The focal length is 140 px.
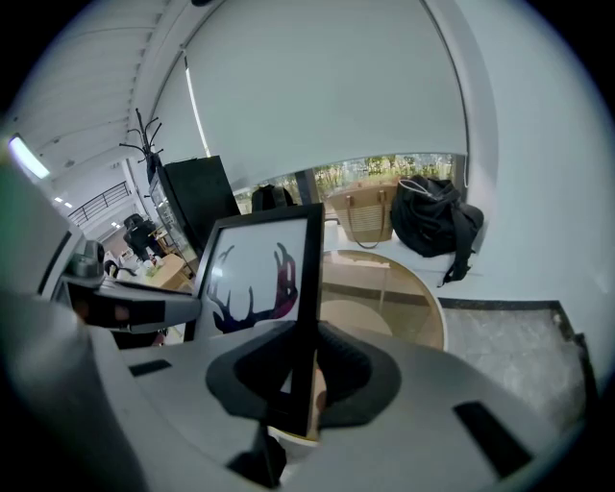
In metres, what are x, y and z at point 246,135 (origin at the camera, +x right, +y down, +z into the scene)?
(-0.407, -0.749, 0.778)

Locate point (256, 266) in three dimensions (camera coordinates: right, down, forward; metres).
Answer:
(-0.052, 0.019, 0.140)

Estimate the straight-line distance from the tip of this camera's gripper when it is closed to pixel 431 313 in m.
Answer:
0.397

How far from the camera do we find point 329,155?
67.1 centimetres

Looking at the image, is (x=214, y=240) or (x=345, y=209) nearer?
(x=214, y=240)

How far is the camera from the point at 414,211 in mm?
447

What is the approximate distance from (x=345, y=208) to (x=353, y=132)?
373 millimetres

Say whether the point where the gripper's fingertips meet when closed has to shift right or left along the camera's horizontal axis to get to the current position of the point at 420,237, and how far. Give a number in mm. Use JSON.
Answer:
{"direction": "right", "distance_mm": 453}

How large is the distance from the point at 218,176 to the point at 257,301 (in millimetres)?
923

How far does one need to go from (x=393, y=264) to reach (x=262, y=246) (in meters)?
0.479

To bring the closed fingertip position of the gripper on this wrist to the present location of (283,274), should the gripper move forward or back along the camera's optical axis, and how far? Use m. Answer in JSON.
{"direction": "forward", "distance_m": 0.024}

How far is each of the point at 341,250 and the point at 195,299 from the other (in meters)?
0.539

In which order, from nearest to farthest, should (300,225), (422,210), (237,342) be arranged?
(237,342), (300,225), (422,210)

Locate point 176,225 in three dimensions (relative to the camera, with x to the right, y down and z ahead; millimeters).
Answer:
(-703, -121, 615)

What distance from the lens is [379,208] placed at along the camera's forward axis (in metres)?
0.602

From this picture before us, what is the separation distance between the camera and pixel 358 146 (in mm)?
590

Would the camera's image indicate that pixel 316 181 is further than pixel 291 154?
Yes

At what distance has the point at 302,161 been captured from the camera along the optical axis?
29.48 inches

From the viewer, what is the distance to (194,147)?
40.38 inches

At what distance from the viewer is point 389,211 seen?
0.593 metres

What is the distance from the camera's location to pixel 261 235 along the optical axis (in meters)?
0.149

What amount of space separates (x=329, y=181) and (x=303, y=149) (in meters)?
0.448

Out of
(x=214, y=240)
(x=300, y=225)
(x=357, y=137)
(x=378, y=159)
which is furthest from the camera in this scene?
(x=378, y=159)

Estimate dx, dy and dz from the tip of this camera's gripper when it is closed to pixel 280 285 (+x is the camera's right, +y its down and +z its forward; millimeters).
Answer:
(-18, -18, 22)

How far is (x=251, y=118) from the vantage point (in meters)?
0.703

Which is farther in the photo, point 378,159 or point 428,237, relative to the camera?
point 378,159

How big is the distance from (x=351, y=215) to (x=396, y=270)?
33.0 cm
